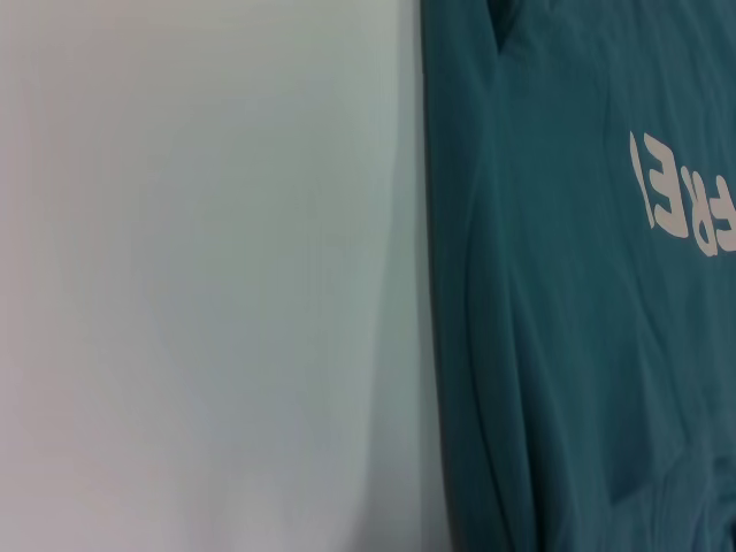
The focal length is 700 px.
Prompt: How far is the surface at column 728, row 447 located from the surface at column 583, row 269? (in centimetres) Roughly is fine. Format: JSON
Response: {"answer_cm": 13}

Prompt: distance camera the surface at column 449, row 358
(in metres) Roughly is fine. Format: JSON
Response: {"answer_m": 0.21}

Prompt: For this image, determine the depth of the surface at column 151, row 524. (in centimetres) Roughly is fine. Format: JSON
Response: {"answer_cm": 14}

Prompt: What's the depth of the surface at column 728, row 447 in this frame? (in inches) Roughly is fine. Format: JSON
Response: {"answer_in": 13}

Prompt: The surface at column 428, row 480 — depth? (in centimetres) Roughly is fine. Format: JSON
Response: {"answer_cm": 20}

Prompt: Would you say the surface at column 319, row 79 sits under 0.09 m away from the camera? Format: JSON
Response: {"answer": false}

